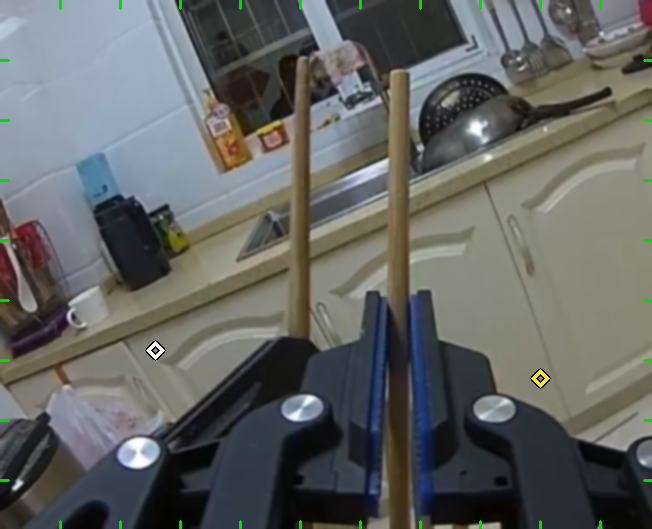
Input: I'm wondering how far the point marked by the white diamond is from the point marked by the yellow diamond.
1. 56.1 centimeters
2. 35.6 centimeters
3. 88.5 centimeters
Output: 3
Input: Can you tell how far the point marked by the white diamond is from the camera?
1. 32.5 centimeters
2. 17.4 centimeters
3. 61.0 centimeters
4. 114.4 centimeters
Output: 4
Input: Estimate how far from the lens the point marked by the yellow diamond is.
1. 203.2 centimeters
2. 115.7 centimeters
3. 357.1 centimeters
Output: 2
